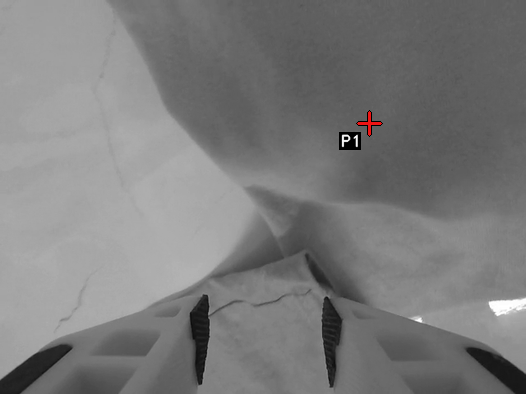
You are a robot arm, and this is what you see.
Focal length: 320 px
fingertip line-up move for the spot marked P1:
1 inch right, 2 inches up
